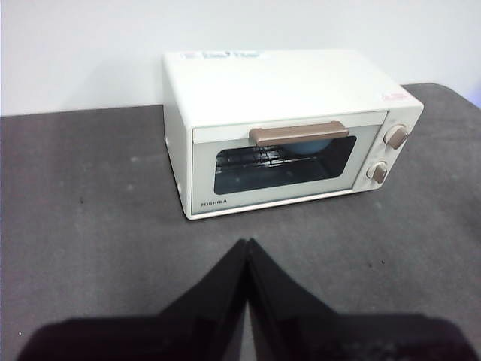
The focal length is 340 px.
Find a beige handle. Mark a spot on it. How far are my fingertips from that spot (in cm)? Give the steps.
Where the fingertips would meet: pixel (245, 250), depth: about 13.3 cm
Beige handle: pixel (298, 134), depth: about 44.1 cm
Ahead = object depth - fingertip depth = 44.1 - 13.3 = 30.8 cm
Right of the fingertips: about 6.8 cm
Down from the fingertips: about -8.7 cm
Total distance = sqrt(ahead^2 + right^2 + down^2) = sqrt(30.8^2 + 6.8^2 + (-8.7)^2) = 32.7 cm
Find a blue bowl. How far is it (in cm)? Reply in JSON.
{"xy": [308, 147], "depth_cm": 52.7}
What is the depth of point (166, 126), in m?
0.617
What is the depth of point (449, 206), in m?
0.661
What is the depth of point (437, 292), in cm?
51.6
